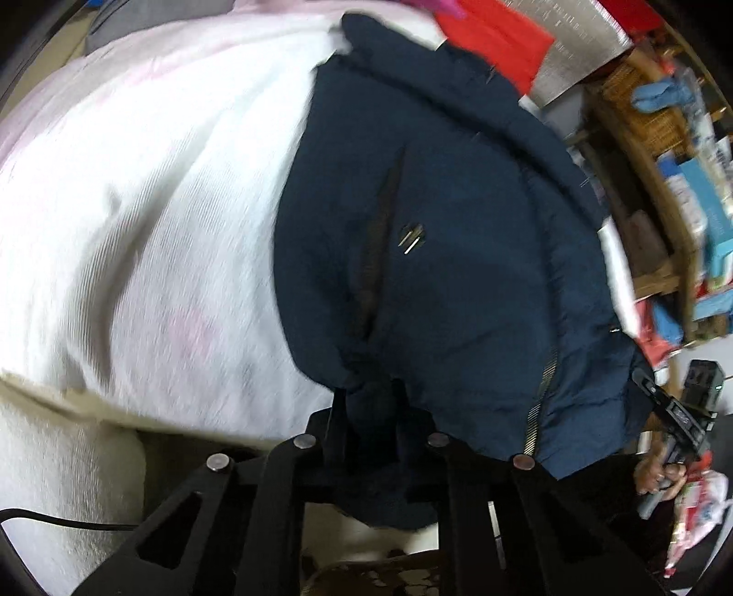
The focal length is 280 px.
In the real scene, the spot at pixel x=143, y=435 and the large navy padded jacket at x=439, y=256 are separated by 19 centimeters, point to point.
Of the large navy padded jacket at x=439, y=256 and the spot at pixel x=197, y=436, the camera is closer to the spot at pixel x=197, y=436.
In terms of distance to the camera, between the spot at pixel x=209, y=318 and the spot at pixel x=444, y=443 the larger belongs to the spot at pixel x=209, y=318.
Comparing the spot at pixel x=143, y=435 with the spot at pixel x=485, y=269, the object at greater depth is the spot at pixel x=485, y=269.
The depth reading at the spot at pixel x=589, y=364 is 20 centimeters.
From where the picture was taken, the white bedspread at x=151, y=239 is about 10 centimeters away.
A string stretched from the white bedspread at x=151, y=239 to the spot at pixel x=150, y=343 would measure 5 centimeters.
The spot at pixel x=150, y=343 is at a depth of 10 centimeters.
